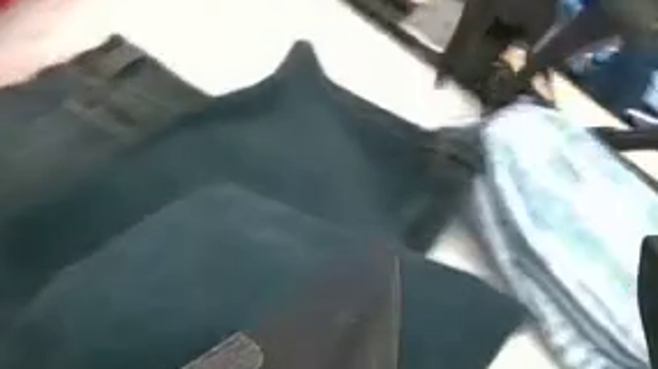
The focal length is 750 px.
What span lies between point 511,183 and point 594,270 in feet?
0.34

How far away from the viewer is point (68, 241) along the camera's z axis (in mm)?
428

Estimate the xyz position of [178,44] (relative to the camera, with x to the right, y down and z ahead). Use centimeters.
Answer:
(-11.5, -11.0, 60.8)

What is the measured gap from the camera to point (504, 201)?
0.62 meters

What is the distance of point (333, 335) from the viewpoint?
0.08 metres

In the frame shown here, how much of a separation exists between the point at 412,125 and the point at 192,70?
19.4cm

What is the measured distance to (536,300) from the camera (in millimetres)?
590

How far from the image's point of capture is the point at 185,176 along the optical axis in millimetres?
501

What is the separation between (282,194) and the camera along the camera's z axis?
53.2 centimetres

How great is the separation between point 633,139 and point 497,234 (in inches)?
10.92

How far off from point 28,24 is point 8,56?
0.04 m

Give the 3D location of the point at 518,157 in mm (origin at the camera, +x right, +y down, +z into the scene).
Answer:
(173, -24, 664)

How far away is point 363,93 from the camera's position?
689 millimetres

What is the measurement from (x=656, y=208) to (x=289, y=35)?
40.0 cm

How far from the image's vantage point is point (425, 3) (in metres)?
0.85

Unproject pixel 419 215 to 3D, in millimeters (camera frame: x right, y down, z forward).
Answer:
(73, 25, 597)

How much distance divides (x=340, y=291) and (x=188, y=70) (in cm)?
52.8

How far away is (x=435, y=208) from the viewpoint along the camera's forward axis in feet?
1.99
